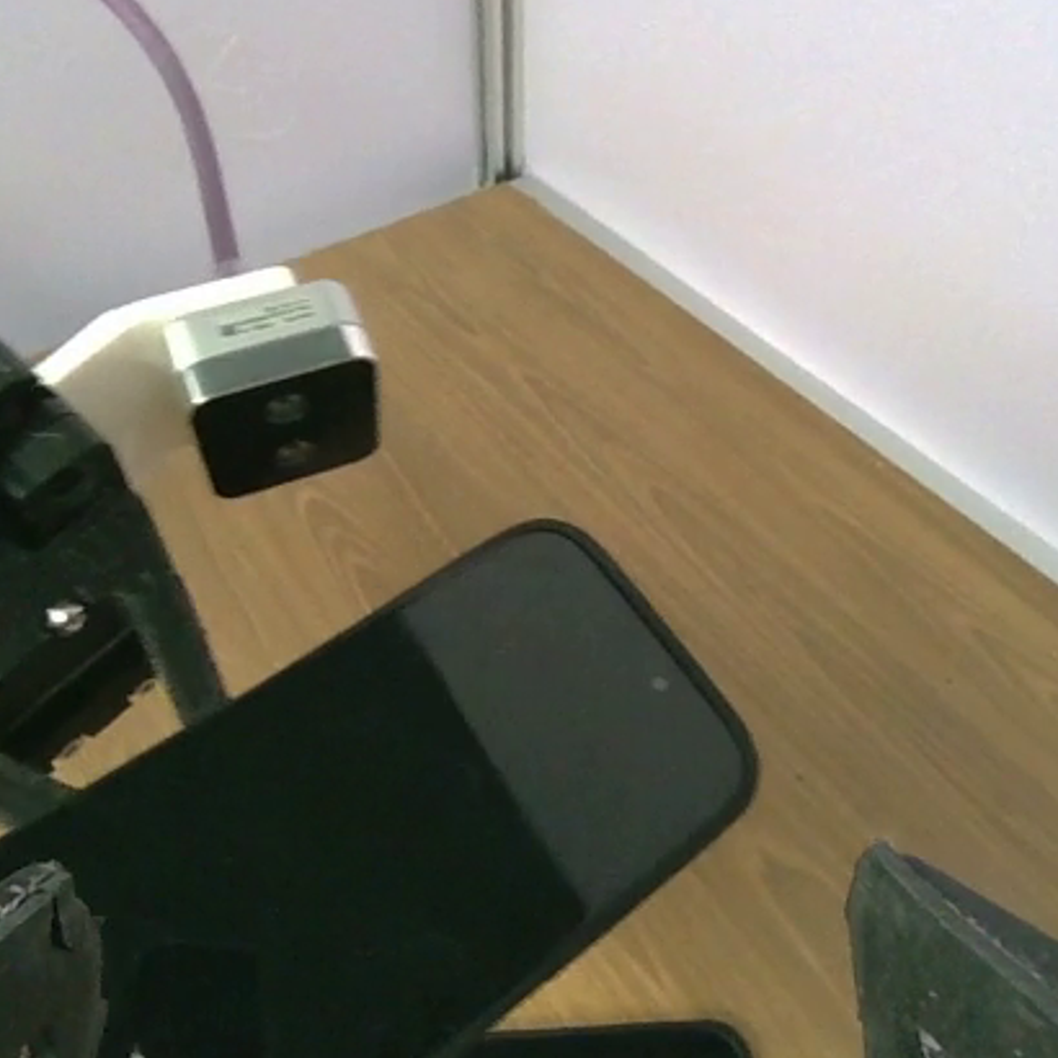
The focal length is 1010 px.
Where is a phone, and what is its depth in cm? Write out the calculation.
Position in the image: (352, 865)
Edges: (250, 695), (465, 1048)
Size in the image = sqrt((465 - 250)^2 + (1048 - 695)^2) = 413 px
Actual size ≈ 7.1 cm
Depth = focal length * actual size / size in the image = 1010 * 7.1 / 413 = 17.4 cm
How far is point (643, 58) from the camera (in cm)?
65.3
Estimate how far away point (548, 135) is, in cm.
78.4
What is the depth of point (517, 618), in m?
0.202
